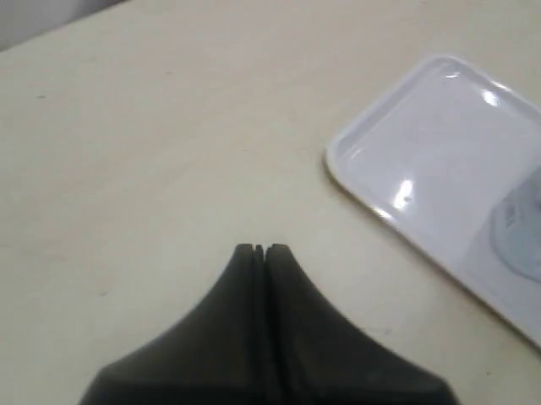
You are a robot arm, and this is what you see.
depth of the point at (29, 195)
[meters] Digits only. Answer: 0.269
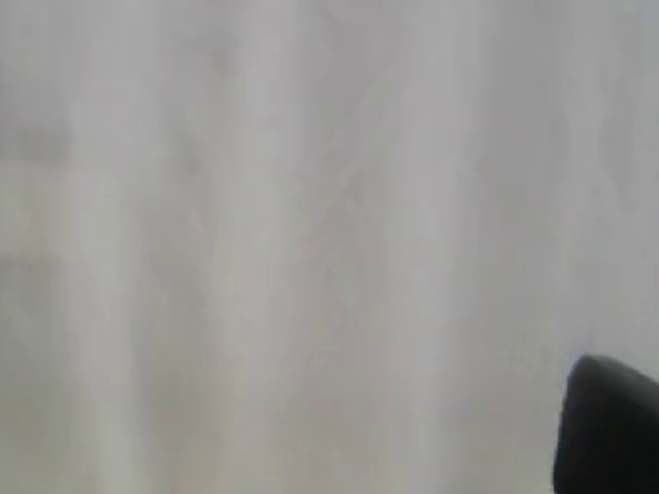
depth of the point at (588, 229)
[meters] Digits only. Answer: 0.579
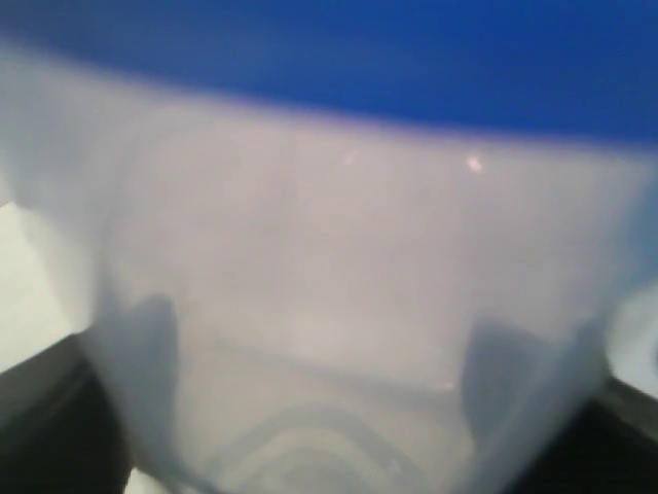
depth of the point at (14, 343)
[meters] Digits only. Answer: 0.254
